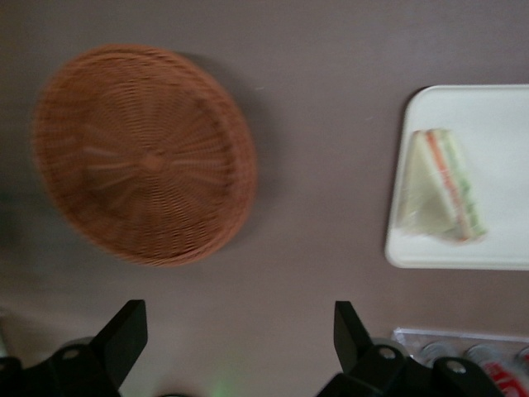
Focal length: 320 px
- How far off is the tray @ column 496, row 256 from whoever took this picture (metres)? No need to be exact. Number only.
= 0.49
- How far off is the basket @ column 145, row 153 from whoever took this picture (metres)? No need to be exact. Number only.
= 0.45
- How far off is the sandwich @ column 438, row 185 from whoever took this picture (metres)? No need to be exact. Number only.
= 0.45
